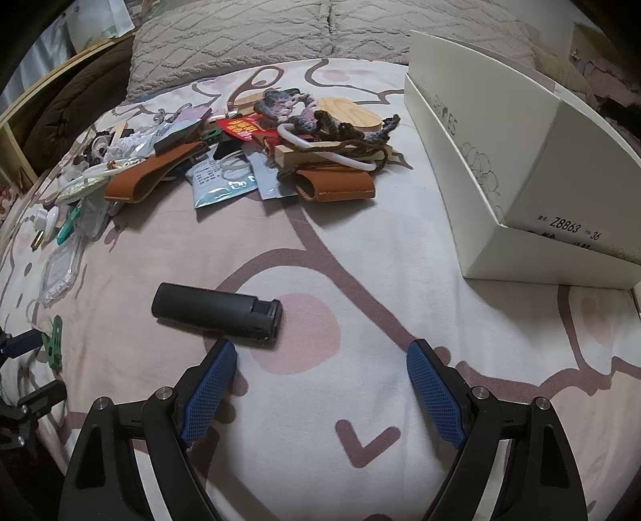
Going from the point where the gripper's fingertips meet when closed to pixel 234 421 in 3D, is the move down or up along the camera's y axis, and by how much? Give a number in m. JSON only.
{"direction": "down", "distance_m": 0.030}

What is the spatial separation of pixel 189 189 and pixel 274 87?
10.06 inches

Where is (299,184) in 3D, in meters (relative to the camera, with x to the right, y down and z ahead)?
(-0.015, -0.060, 0.154)

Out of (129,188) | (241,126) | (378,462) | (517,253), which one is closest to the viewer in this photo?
(378,462)

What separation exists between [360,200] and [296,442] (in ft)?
0.490

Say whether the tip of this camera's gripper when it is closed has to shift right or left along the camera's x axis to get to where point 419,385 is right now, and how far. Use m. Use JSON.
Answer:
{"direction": "right", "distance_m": 0.040}

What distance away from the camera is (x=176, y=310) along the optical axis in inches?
4.57

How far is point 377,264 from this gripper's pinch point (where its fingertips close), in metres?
0.052

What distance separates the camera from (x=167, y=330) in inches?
4.66

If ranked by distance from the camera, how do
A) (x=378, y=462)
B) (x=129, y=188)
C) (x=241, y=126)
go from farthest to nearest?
1. (x=241, y=126)
2. (x=129, y=188)
3. (x=378, y=462)

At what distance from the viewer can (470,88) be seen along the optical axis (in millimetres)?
98

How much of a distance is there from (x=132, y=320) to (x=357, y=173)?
0.177m

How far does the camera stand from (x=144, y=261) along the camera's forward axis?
0.145 meters

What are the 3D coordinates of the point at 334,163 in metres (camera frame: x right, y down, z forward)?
(0.008, -0.077, 0.157)

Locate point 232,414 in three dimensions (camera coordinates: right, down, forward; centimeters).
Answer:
(-4.2, 6.4, 9.5)

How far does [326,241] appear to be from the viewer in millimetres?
146

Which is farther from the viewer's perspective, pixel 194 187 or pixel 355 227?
pixel 194 187

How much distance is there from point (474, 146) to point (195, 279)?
0.186 metres

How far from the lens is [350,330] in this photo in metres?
0.116

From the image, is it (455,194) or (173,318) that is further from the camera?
(455,194)

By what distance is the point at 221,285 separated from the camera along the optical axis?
134mm

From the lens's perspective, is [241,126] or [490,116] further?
[241,126]

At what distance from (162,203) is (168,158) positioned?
0.043 m

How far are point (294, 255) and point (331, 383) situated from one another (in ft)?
0.240

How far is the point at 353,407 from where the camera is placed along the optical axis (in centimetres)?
9.6

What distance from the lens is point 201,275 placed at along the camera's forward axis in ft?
0.452

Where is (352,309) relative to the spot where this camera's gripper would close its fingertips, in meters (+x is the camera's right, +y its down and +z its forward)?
(0.014, -0.020, -0.007)
